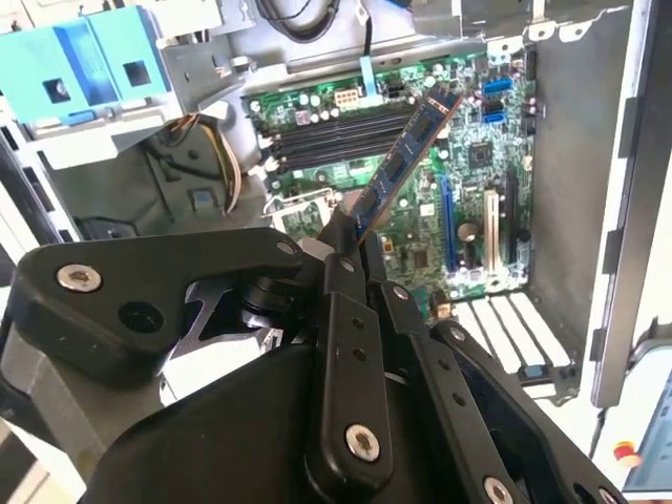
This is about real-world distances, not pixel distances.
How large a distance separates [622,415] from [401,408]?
0.577m

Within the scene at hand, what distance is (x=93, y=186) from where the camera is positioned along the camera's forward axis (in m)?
0.281

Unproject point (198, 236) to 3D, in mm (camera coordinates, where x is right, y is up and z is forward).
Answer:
(-31, 3, 94)

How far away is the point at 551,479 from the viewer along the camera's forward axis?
0.077 metres

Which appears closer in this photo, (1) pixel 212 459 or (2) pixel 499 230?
(1) pixel 212 459

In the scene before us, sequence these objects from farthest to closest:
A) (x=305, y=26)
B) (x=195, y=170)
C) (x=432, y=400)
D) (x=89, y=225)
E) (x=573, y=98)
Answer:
(x=195, y=170) > (x=305, y=26) > (x=573, y=98) > (x=89, y=225) > (x=432, y=400)

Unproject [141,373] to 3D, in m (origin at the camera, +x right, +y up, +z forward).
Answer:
(-0.031, -0.020, 0.067)

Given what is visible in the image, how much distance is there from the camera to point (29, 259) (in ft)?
0.218

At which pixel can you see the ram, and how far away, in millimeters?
[404,158], 139 millimeters

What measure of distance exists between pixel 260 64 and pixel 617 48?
259mm

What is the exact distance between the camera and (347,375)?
7.4 centimetres

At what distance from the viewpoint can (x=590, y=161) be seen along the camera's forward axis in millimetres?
285

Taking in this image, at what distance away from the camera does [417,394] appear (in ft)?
0.278

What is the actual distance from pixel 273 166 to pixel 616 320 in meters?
0.285

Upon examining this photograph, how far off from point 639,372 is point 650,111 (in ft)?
1.300

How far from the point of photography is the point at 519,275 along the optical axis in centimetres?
44.0

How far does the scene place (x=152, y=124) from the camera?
0.219 metres

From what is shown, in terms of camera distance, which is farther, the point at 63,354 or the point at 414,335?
the point at 414,335
